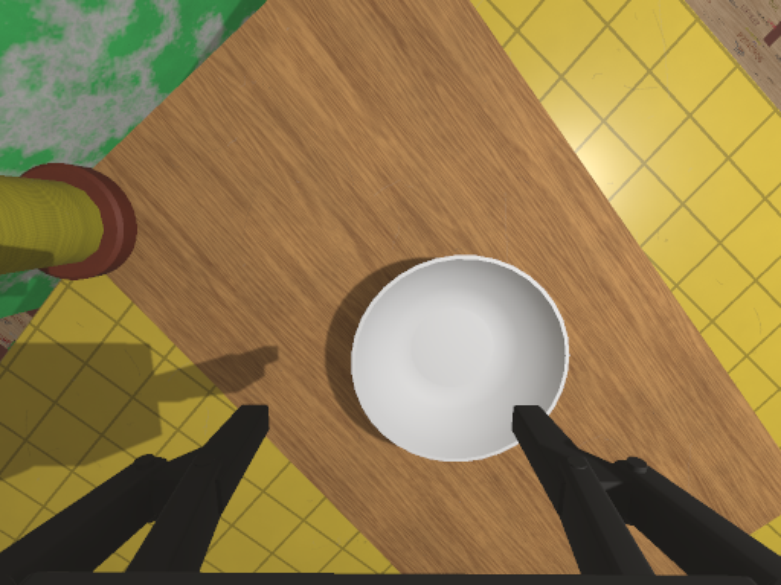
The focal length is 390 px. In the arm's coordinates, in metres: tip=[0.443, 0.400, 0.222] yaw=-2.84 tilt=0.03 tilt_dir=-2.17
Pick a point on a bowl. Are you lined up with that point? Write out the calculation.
Bowl: pixel (458, 357)
Spot straight below the gripper: (386, 303)
Offset right in the picture: about 0.064 m
Offset up in the picture: about -0.053 m
Picture right, in the arm's axes = (cos(yaw), sin(yaw)) = (cos(-2.84), sin(-2.84)) = (-0.955, -0.297)
Picture up, in the arm's axes = (-sin(yaw), cos(yaw)) = (0.297, -0.955)
Move = offset right * picture right + offset up * picture up = 0.064 * (-0.955, -0.297) + (-0.053) * (0.297, -0.955) = (-0.077, 0.032) m
Goal = tip + move = (0.443, 0.400) + (-0.077, 0.032) = (0.366, 0.432) m
Distance to move = sqrt((-0.077)^2 + 0.032^2) = 0.083 m
Lined up (within 0.02 m)? 0.083 >= 0.02, so no
